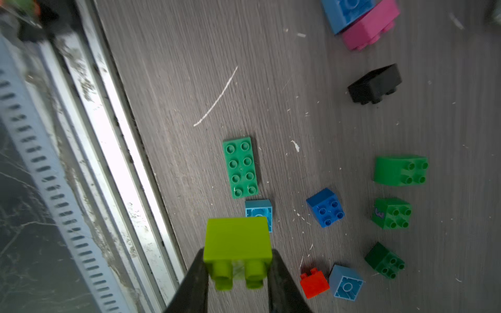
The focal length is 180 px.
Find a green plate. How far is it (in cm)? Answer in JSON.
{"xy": [240, 167], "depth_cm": 19.7}
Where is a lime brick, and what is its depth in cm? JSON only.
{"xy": [237, 238], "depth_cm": 7.9}
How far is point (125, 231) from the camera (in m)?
0.229
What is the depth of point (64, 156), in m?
0.205
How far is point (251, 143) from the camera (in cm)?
19.3
